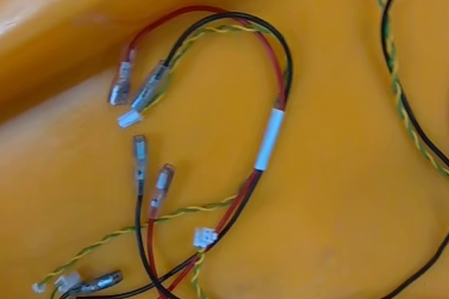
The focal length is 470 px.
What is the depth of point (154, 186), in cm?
18.3
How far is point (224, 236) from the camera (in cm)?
18.6
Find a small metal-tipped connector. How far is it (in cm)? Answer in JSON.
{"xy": [120, 86], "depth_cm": 17.1}
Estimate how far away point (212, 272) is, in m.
0.189
